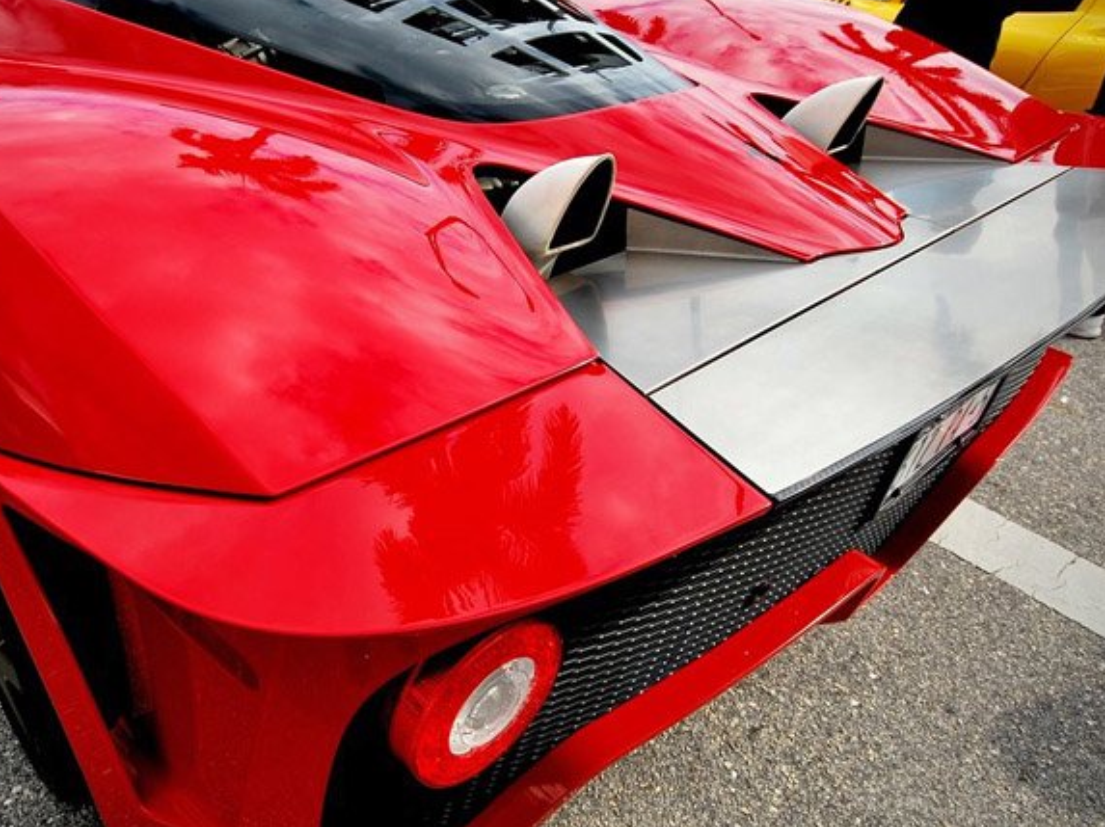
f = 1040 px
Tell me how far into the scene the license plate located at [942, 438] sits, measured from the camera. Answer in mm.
roughly 1422 millimeters

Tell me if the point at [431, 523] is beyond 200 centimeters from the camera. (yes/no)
no

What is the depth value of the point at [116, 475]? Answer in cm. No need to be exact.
roughly 97 centimeters

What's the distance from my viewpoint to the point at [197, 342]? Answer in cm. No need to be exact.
roughly 103 centimeters

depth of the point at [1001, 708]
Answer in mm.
roughly 1753 millimeters

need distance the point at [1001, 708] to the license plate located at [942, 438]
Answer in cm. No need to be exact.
roughly 64 centimeters

